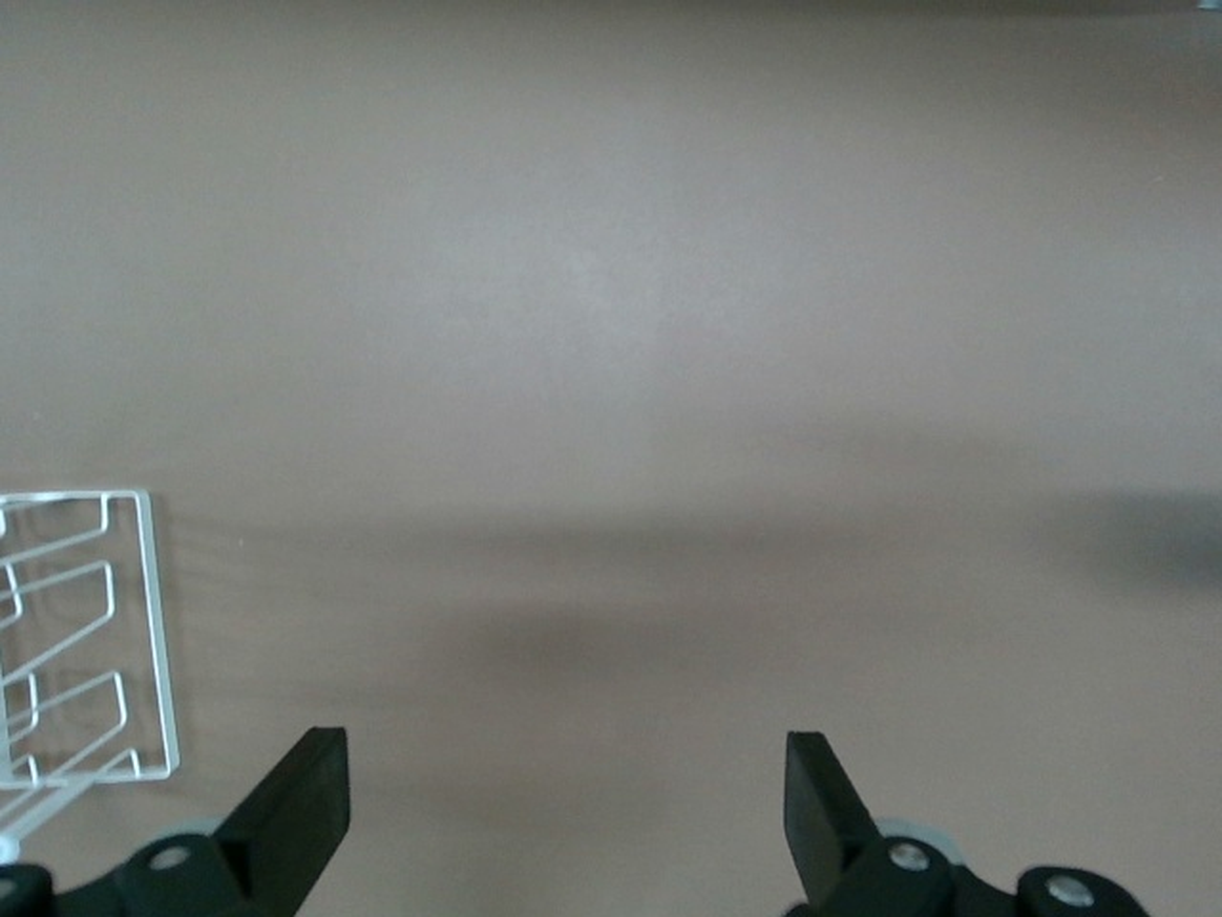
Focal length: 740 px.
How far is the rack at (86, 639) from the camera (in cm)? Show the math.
Physical size ≈ 23.6 cm
Opposite edges: (90, 491), (90, 788)
Size in pixels = 788 - 491 = 297 px
Distance = focal length · physical size / size in pixels = 740 · 23.6 / 297 = 58.8 cm
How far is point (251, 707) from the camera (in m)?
0.58
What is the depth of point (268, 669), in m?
0.58
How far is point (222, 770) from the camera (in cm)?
59.1
